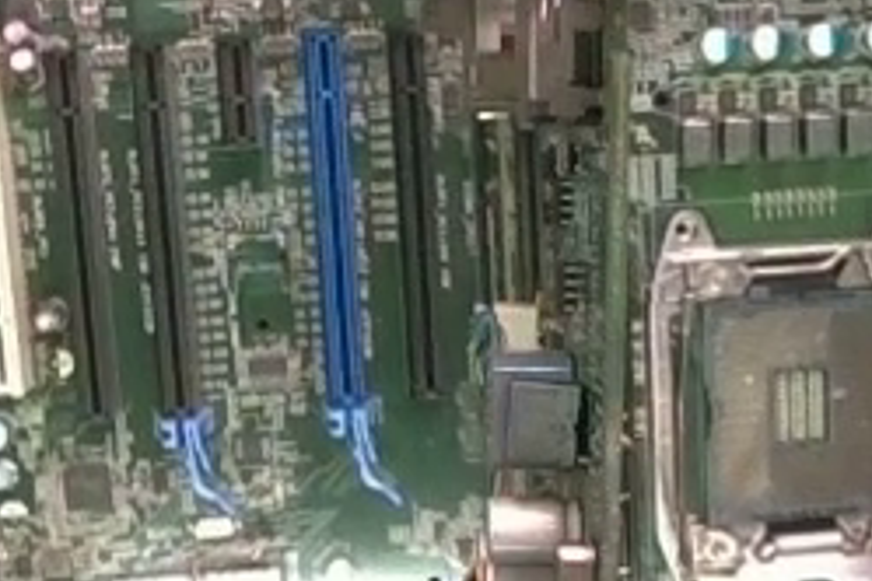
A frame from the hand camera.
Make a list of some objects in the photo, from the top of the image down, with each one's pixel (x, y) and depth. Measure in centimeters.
- black RAM slot: [232, 57], 32.8 cm
- black RAM slot: [407, 68], 33.1 cm
- black RAM slot: [148, 68], 32.7 cm
- black RAM slot: [68, 89], 32.5 cm
- blue PCIe slot: [351, 411], 33.7 cm
- blue plastic clip: [187, 435], 33.6 cm

